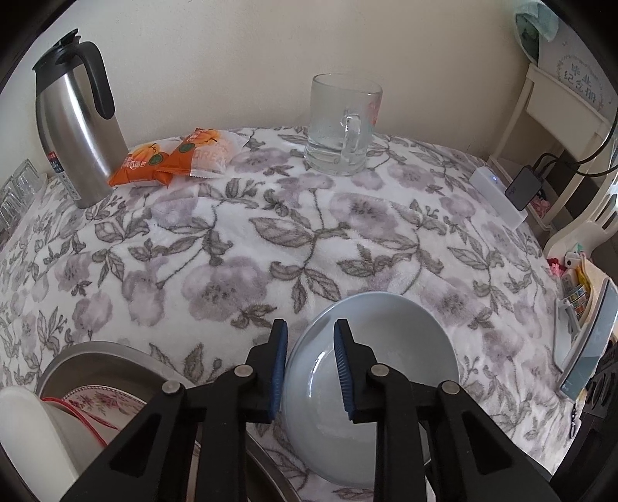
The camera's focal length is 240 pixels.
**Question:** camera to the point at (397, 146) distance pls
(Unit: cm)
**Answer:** 33.4 cm

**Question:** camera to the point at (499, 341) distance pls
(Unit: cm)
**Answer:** 17.5 cm

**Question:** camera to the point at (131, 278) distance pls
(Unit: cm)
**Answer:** 18.7 cm

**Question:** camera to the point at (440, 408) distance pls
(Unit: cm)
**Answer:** 5.9 cm

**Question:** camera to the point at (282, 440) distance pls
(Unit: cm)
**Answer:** 13.3 cm

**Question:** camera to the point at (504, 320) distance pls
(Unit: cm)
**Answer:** 18.8 cm

